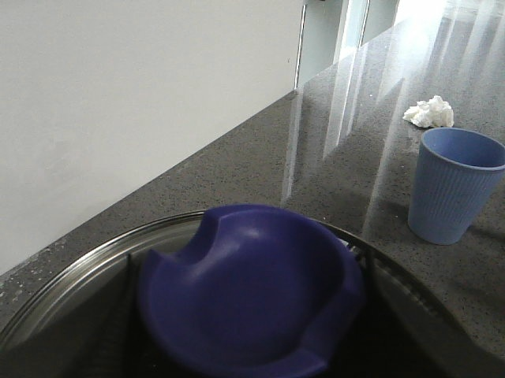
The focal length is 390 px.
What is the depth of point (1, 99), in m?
0.297
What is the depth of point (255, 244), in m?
0.127
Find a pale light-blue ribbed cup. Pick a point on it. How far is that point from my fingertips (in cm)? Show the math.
Where the fingertips would meet: at (251, 283), depth ≈ 11.6 cm
Pale light-blue ribbed cup: at (460, 169), depth ≈ 34.8 cm
Ahead = object depth − fingertip depth = 34.8 − 11.6 = 23.2 cm
Right of the fingertips ≈ 18.4 cm
Down from the fingertips ≈ -3.6 cm
Straight-line distance = √(ahead² + right² + down²) = √(23.2² + 18.4² + (-3.6)²) = 29.8 cm
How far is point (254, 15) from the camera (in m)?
0.551
